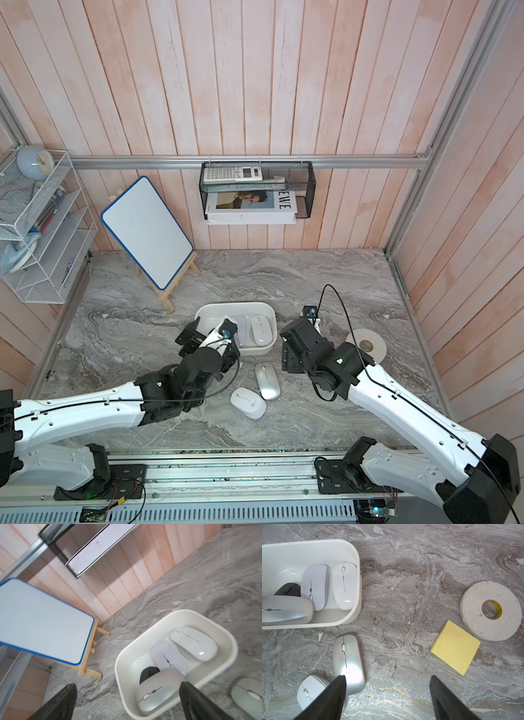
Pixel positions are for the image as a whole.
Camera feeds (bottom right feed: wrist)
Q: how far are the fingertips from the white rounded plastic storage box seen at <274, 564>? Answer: 35.8 centimeters in a straight line.
